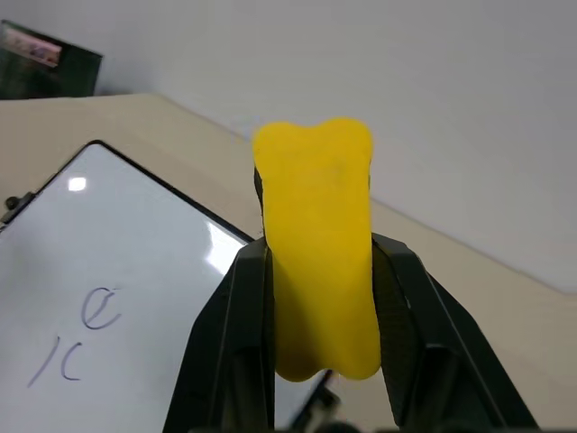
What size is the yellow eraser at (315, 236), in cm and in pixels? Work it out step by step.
Real span ≈ 6.1 cm
Endpoints: (311, 127), (321, 368)
Span in pixels = √((321 - 311)² + (368 - 127)²) = 241 px
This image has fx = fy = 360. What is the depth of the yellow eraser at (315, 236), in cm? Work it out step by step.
Distance from the camera = focal length × real span / span in pixels = 360 × 6.1 / 241 = 9.1 cm
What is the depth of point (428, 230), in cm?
49.4
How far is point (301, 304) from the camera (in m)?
0.084
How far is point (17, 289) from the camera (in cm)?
25.1
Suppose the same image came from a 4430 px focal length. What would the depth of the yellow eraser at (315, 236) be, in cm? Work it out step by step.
Distance from the camera = focal length × real span / span in pixels = 4430 × 6.1 / 241 = 112.1 cm
